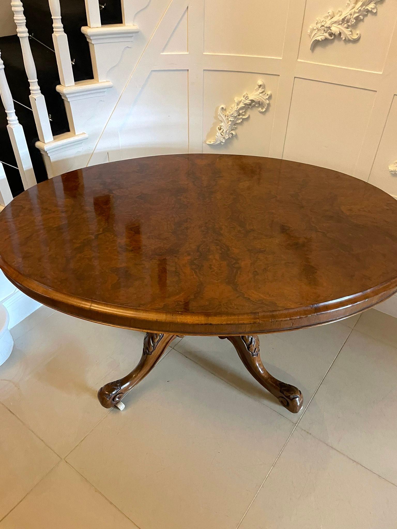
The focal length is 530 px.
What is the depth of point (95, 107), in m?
2.129
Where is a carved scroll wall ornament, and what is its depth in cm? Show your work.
Position in the image: (239, 113)
Opposite edges: (207, 143), (264, 89)
Span in the image = √((264 - 207)² + (143 - 89)²) = 79 px
Real span ≈ 33.8 cm
Distance = focal length × real span / span in the image = 530 × 33.8 / 79 = 226.8 cm
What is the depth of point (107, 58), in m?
2.063
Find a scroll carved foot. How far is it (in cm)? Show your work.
Position in the image: (138, 372)
Opposite edges: (102, 405), (168, 334)
Span in the image = √((168 - 102)² + (405 - 334)²) = 97 px
Real span ≈ 35.7 cm
Distance = focal length × real span / span in the image = 530 × 35.7 / 97 = 195.1 cm
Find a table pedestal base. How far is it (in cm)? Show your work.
Position in the image: (242, 350)
Opposite edges: (101, 388), (301, 393)
Span in the image = √((301 - 101)² + (393 - 388)²) = 200 px
Real span ≈ 73.7 cm
Distance = focal length × real span / span in the image = 530 × 73.7 / 200 = 195.3 cm
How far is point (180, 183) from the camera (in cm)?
184.9
